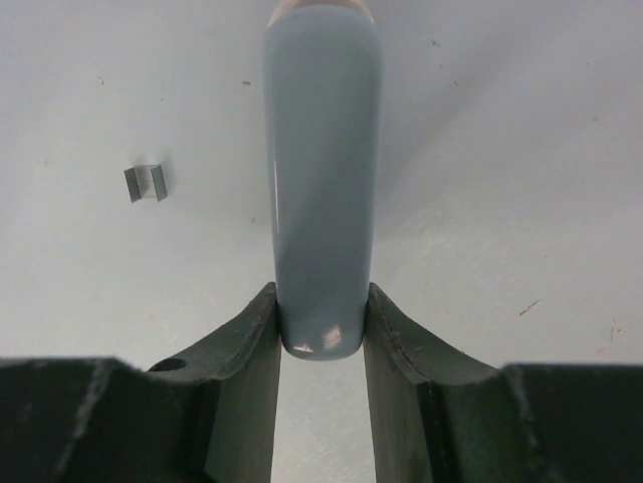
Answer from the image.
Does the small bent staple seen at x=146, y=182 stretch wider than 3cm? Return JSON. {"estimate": false}
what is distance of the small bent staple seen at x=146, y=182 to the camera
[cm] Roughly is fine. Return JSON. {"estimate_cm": 17}
